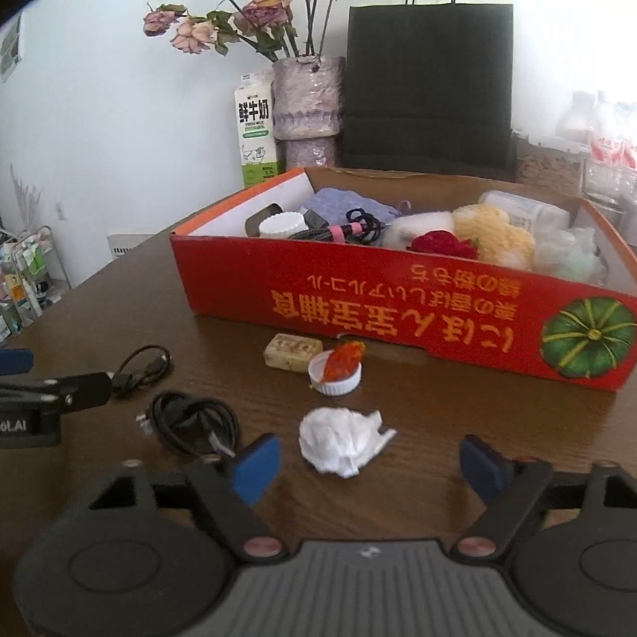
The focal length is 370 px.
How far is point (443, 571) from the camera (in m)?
0.050
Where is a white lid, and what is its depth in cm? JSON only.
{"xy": [279, 226], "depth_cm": 27.1}
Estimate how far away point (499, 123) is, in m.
0.411
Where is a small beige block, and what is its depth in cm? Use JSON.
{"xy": [290, 352], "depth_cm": 21.8}
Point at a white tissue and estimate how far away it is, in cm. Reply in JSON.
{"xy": [339, 441], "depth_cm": 15.8}
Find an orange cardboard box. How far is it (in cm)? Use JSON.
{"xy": [475, 312], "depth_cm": 19.6}
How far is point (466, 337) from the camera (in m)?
0.209
